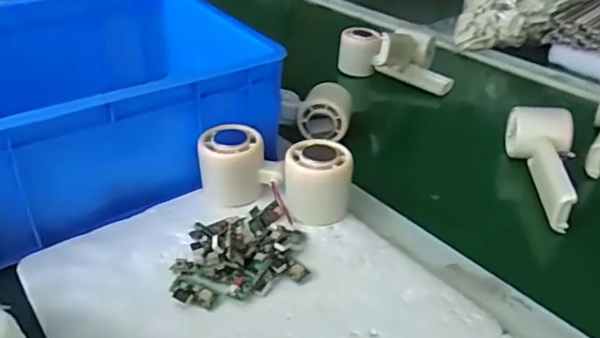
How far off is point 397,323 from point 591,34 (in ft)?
1.96

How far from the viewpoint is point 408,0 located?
1255 millimetres

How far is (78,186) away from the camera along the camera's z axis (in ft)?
1.44

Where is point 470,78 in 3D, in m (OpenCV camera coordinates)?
(0.273, -0.145, 0.850)

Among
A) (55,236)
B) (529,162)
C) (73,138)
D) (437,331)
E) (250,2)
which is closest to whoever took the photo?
(437,331)

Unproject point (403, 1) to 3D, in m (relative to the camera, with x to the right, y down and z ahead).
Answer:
(0.245, -0.396, 1.256)

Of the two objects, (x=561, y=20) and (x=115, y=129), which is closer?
(x=115, y=129)

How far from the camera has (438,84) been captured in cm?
70.8

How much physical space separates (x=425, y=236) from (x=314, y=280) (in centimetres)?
11.7

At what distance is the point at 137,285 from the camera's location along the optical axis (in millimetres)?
391

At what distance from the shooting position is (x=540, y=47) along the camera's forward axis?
79.8 cm

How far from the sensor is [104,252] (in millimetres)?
426

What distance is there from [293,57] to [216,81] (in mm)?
1116

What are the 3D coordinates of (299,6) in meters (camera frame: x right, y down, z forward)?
(-0.001, -0.407, 1.339)

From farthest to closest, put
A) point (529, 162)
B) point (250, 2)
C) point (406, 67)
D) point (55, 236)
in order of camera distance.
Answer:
point (250, 2) → point (406, 67) → point (529, 162) → point (55, 236)

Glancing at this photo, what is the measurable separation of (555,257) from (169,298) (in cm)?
50.6

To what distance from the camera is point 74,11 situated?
593 mm

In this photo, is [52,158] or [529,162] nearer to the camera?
[52,158]

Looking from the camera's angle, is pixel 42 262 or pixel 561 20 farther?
pixel 561 20

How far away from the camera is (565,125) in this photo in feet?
1.76

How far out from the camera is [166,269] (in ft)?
1.31

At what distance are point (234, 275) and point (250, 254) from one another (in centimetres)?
1.9

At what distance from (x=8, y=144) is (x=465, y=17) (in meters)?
0.69
